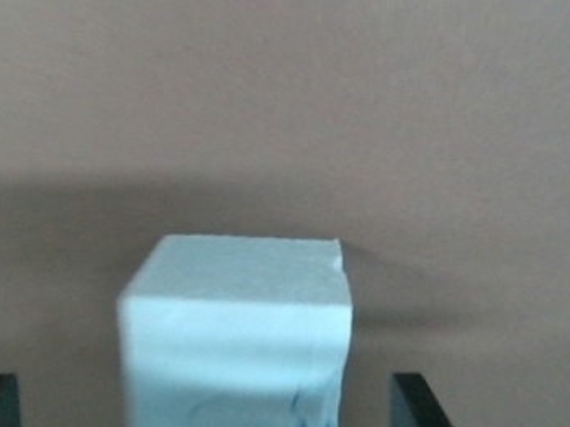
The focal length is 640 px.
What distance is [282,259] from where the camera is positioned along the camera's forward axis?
0.609 ft

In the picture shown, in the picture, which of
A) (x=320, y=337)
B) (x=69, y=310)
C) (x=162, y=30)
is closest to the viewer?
(x=320, y=337)

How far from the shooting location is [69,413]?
227 millimetres

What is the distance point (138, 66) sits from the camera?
19.9 centimetres

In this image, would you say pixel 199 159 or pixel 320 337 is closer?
pixel 320 337

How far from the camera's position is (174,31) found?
19.7 centimetres

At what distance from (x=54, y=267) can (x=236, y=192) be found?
0.069 m

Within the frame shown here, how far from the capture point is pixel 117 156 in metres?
0.206

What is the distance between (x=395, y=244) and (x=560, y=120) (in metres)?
0.064

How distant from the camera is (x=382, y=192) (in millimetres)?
208

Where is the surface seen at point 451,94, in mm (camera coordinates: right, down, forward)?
(52, -38, 201)

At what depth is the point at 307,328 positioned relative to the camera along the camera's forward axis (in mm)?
146

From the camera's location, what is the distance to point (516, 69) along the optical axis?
0.653ft

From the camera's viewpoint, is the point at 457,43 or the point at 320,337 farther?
the point at 457,43

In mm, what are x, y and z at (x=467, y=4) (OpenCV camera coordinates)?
(56, -64, 195)

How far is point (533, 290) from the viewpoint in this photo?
8.48 inches

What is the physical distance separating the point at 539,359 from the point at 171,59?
157 millimetres

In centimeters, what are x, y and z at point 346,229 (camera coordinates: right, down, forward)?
(2.0, 0.5, 21.1)

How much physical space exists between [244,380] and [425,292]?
88mm

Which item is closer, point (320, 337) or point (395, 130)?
point (320, 337)

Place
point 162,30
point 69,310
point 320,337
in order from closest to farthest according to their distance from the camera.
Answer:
point 320,337, point 162,30, point 69,310

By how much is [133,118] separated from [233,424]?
0.103 metres

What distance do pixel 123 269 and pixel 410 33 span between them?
0.121m
